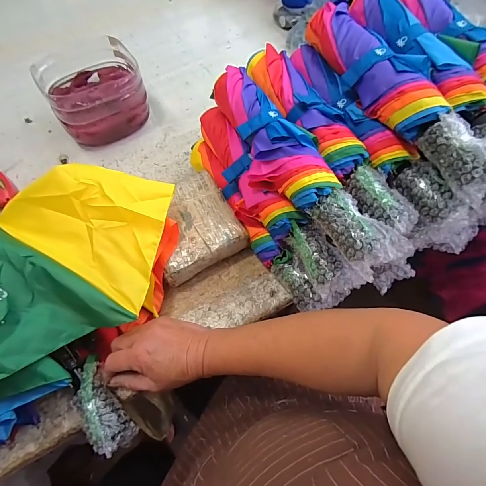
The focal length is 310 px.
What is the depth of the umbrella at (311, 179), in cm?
34.8
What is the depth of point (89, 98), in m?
0.49
